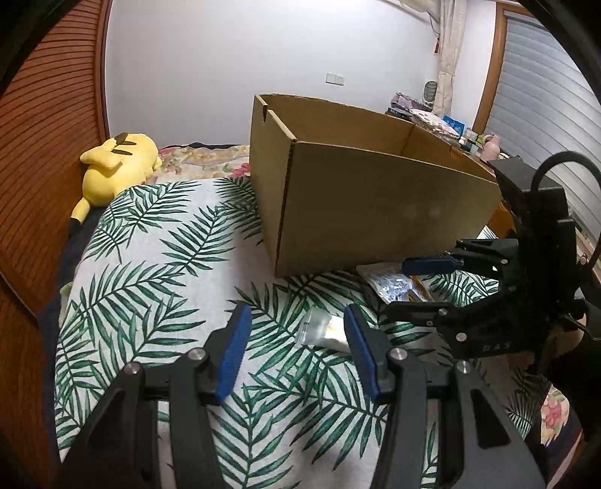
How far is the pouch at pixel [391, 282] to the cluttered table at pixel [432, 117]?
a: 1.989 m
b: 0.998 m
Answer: a
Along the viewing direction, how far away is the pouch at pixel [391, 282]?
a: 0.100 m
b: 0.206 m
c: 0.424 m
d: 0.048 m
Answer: b
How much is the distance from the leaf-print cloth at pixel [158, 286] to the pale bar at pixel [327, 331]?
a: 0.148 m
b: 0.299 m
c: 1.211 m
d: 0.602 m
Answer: a
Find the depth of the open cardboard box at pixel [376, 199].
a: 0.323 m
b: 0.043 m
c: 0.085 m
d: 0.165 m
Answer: d
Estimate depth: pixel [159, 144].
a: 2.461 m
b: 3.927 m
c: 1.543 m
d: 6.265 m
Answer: c
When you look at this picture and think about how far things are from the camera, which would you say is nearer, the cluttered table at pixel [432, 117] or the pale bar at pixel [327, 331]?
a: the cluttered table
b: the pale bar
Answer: b
